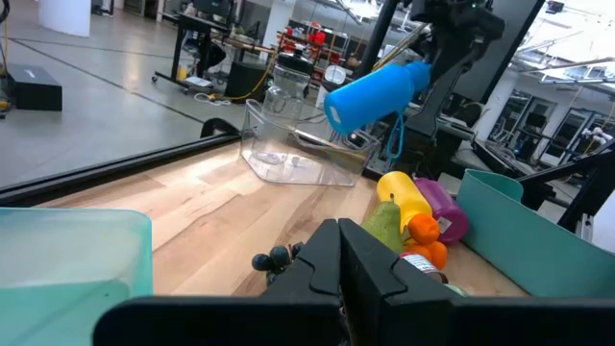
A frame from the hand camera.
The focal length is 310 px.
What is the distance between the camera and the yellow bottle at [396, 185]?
0.537 m

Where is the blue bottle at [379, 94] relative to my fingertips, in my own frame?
0.095 m to the right / 0.009 m up / 0.399 m forward

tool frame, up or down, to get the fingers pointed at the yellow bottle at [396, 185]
down

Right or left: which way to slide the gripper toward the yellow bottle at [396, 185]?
right

